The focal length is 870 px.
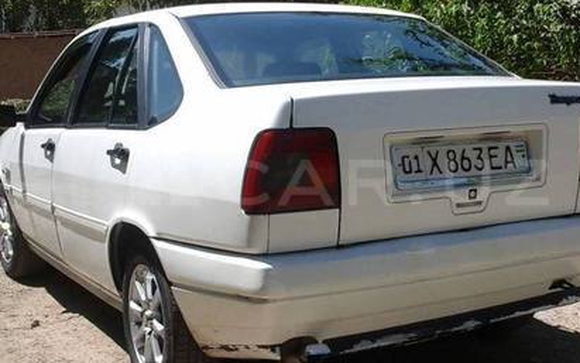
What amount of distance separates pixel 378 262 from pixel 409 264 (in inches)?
4.9

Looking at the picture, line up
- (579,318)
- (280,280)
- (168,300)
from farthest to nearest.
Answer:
(579,318) > (168,300) > (280,280)

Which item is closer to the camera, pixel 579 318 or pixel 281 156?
pixel 281 156

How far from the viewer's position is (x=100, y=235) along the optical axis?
4.02m

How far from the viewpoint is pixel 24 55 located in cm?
1867

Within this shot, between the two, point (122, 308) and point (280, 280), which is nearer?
point (280, 280)

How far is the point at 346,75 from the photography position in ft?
11.9

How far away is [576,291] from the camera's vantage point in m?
3.62

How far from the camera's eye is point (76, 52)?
499 centimetres

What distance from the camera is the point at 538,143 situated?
135 inches

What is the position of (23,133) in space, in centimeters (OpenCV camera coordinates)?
(-161, -29, 539)

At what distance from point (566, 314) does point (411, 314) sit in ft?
6.75

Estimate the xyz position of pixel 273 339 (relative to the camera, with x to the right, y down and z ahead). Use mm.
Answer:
(-59, 557, 3092)

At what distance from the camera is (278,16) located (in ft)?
13.4

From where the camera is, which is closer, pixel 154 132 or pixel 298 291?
pixel 298 291

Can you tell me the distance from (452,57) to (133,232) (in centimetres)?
167

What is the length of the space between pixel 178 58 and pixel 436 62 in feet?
3.81

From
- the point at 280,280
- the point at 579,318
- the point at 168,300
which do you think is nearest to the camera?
the point at 280,280

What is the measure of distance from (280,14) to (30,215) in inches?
81.7

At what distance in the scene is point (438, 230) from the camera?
3220 millimetres

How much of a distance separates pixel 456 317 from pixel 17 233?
3499 mm

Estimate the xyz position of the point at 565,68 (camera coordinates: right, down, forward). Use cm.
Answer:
(184, -76, 576)

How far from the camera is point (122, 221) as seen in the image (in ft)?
12.3
